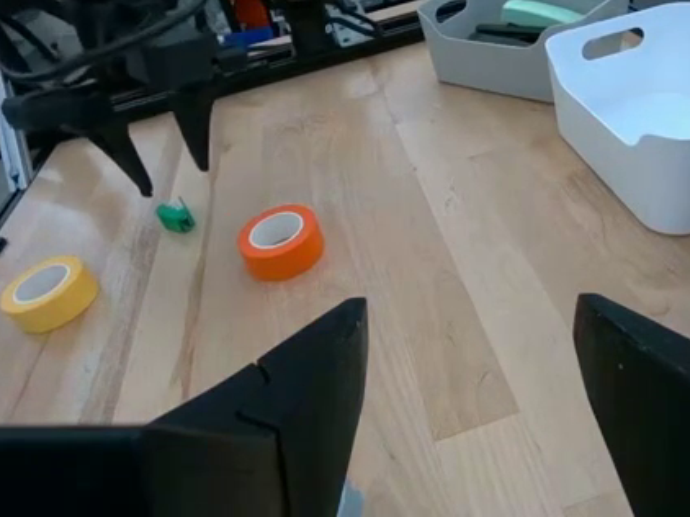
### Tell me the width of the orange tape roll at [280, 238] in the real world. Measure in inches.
2 inches.

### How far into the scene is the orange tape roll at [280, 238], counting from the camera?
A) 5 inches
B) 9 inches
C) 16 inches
C

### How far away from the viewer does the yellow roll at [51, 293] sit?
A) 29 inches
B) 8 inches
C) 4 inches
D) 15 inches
D

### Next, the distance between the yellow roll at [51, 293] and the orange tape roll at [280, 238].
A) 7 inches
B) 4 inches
A

